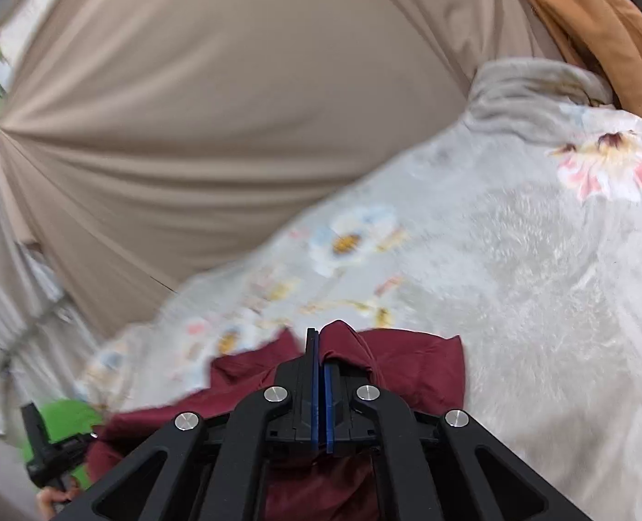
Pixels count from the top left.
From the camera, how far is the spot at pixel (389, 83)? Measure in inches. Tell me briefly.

19.4 inches, roughly.

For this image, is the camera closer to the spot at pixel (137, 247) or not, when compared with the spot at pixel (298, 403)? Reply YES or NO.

NO.

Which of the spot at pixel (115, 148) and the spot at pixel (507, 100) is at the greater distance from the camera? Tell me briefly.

The spot at pixel (115, 148), by depth.

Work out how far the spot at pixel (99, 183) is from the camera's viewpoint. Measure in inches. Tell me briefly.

22.5 inches, roughly.

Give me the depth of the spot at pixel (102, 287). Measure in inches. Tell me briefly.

Close to 30.0 inches.

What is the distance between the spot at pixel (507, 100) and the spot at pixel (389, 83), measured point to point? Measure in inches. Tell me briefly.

9.7 inches or so.

